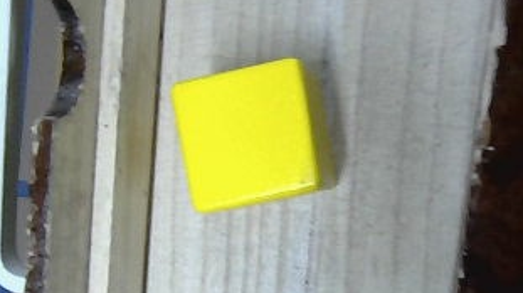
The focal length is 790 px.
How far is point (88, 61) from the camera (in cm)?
28.8
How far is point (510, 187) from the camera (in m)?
0.243
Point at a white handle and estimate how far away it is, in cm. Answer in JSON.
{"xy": [2, 140], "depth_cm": 30.8}
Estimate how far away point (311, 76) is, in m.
0.299
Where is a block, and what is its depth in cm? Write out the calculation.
Position in the image: (249, 123)
Edge pixels: (240, 69), (267, 201)
Apparent size = √((267 - 240)² + (201 - 69)²) = 135 px
Real size ≈ 4.8 cm
Depth = focal length × real size / apparent size = 790 × 4.8 / 135 = 28.1 cm
